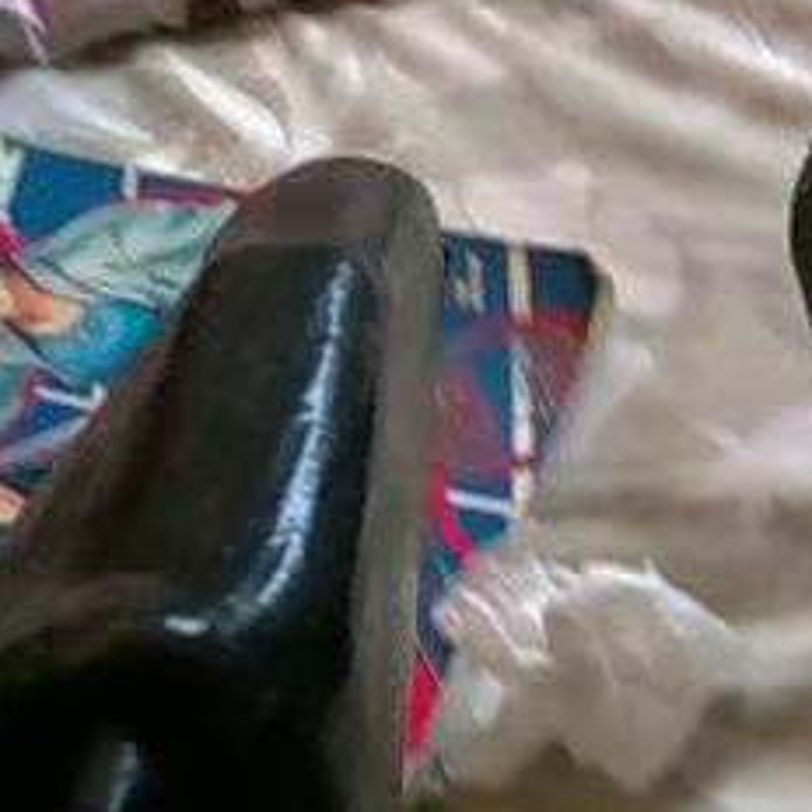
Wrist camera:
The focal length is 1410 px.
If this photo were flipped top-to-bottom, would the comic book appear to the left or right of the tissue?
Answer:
left
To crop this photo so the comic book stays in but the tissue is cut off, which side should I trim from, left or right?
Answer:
right
